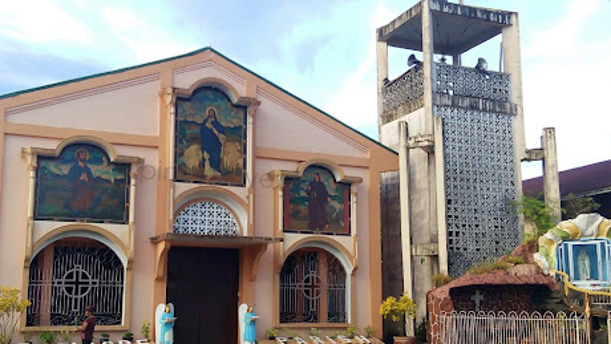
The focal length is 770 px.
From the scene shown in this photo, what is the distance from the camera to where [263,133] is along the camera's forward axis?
815 inches

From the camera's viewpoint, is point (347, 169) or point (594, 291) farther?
point (347, 169)

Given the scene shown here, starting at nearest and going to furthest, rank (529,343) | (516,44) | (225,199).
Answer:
(529,343) → (225,199) → (516,44)

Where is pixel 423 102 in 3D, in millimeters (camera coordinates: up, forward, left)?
(2022, 22586, -3436)

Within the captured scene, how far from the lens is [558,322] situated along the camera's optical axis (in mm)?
15591

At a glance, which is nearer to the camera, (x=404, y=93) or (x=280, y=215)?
(x=280, y=215)

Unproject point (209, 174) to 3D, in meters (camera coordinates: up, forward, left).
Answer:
(-0.07, 19.47, 2.43)

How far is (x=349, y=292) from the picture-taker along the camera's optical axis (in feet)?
68.9

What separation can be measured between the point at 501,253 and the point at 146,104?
35.2 feet

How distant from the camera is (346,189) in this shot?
2134 cm

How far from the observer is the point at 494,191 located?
22349 millimetres

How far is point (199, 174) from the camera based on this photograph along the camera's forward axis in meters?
19.4

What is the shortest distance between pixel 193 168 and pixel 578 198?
1158cm

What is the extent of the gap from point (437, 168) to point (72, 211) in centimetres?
975

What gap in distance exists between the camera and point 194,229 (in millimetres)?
19340

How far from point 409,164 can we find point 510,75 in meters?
4.26

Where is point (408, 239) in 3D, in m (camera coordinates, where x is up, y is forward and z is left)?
(-1.83, 21.00, -2.79)

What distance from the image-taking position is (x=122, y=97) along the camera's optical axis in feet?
62.5

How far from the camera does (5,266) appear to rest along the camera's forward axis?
17126 millimetres

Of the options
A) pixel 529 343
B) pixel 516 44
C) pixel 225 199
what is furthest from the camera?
pixel 516 44

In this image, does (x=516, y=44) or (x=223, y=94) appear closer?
(x=223, y=94)

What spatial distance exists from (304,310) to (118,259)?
5.19m

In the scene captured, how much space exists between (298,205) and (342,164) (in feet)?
6.36
